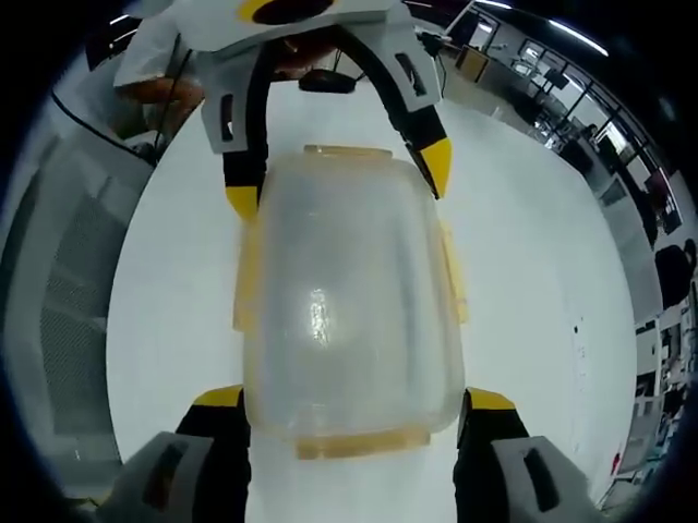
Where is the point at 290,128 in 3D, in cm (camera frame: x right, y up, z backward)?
(-7.9, 20.1, -25.0)

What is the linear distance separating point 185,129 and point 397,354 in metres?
0.43

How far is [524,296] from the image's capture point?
20.9cm

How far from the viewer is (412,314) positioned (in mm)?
148

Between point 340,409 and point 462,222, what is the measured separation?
0.22m

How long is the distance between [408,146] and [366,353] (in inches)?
4.95

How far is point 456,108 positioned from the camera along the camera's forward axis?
1.154ft

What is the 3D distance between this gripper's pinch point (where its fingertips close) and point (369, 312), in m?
0.04

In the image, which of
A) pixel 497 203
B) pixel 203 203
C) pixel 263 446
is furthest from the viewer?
pixel 497 203

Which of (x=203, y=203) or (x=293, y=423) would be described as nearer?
(x=293, y=423)

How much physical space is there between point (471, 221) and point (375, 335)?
0.18 m

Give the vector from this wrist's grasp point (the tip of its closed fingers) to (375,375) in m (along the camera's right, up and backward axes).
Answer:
(0.004, -0.003, -0.003)

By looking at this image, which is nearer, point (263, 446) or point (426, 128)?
point (426, 128)

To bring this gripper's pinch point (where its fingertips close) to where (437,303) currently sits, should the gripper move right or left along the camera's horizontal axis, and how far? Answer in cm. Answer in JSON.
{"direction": "right", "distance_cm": 5.0}

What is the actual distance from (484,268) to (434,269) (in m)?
0.10

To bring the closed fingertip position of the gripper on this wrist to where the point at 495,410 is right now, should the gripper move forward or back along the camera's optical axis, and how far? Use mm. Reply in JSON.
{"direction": "back", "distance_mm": 57}

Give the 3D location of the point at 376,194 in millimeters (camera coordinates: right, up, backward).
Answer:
(21, 65, -168)

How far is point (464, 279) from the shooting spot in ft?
0.67

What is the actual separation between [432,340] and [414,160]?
11.6 cm

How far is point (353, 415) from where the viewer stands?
0.12 m

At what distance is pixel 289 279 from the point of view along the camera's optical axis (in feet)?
0.48

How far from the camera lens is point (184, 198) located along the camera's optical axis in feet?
0.64

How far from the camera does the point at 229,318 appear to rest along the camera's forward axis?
6.48 inches

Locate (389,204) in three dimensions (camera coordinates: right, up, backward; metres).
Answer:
(0.031, 0.058, -0.169)

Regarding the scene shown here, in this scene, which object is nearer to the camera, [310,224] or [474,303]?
[310,224]

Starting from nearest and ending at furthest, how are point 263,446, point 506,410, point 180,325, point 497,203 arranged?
point 506,410
point 263,446
point 180,325
point 497,203

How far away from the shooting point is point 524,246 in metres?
0.24
